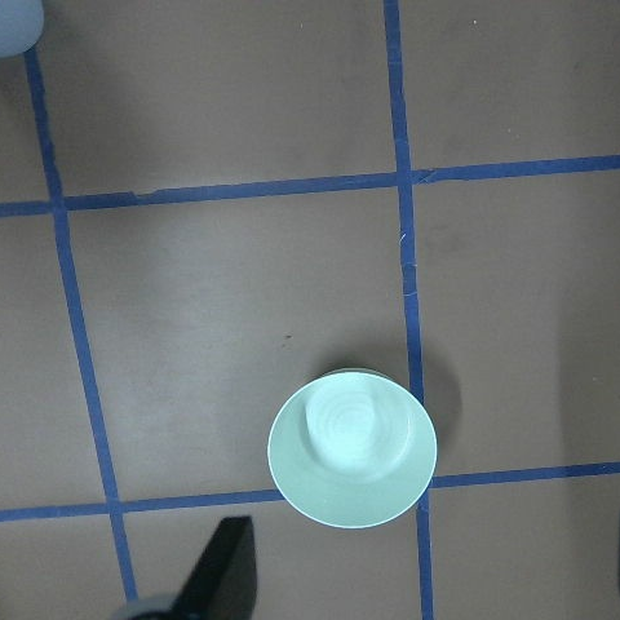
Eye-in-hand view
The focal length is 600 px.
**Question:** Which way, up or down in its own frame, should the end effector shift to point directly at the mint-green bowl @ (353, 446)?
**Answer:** down

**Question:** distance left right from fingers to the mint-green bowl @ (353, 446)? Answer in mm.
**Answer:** 41 mm to the left

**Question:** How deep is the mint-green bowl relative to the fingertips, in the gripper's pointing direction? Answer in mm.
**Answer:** 302 mm

